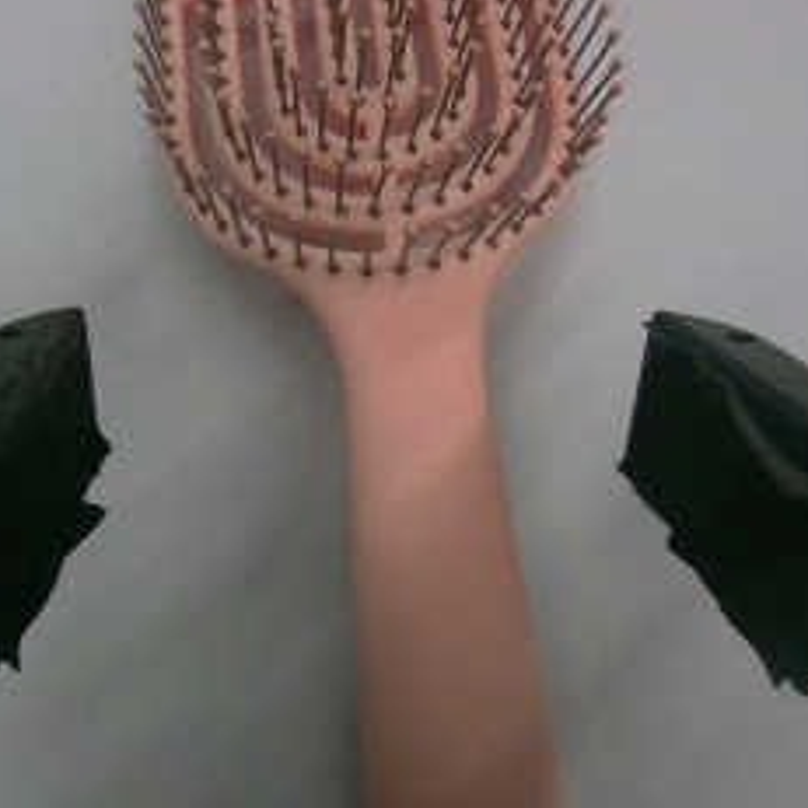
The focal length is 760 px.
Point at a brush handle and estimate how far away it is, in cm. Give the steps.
Location: (456, 711)
Endpoints: (355, 583), (517, 557)
Size in the image = √((517 − 355)² + (583 − 557)²) = 164 px
True size ≈ 2.0 cm
Depth = focal length × true size ÷ size in the image = 760 × 2.0 ÷ 164 = 9.3 cm
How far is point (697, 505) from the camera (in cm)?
8.7
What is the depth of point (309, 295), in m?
0.112
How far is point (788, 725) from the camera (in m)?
0.120
